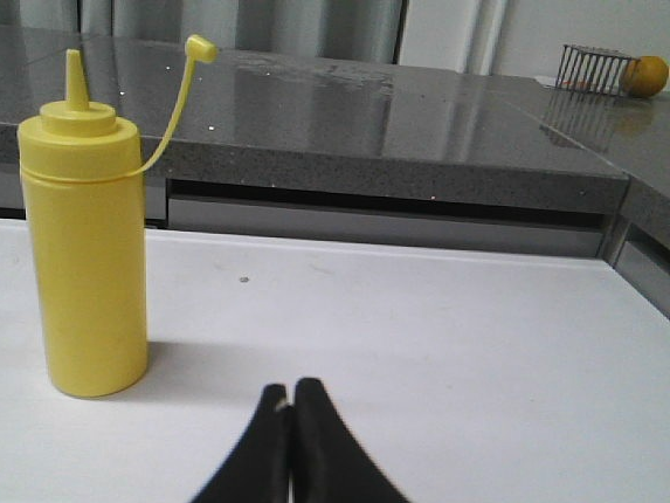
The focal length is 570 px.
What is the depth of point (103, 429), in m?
0.341
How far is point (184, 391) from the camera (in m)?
0.377
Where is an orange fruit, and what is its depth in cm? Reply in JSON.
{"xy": [646, 76], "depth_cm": 98.8}
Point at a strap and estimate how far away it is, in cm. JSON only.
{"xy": [200, 48], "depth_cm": 26.1}
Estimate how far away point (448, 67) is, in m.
1.116
